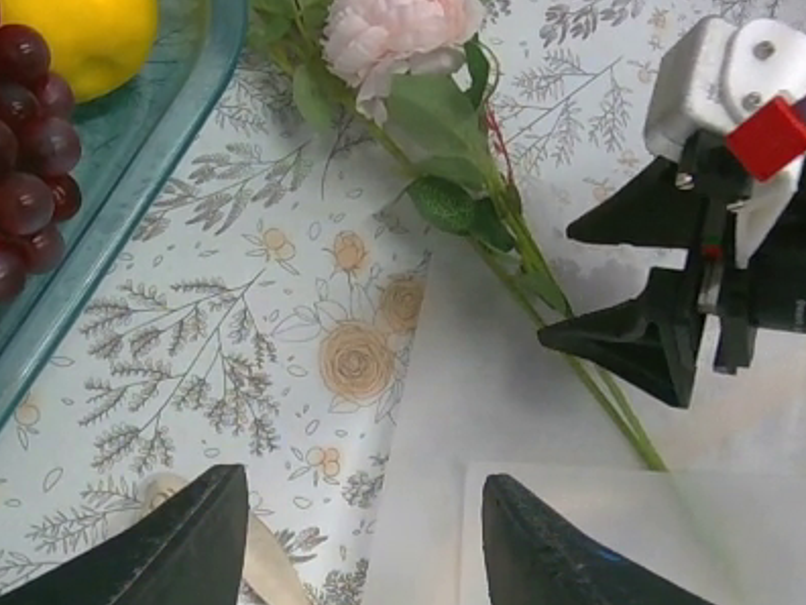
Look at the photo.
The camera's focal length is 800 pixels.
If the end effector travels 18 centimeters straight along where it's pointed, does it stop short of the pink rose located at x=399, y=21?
Yep

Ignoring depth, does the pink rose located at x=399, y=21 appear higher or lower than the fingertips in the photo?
Higher

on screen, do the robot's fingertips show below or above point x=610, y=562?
Above

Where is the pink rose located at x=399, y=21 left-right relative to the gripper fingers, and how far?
0.013 meters to the right

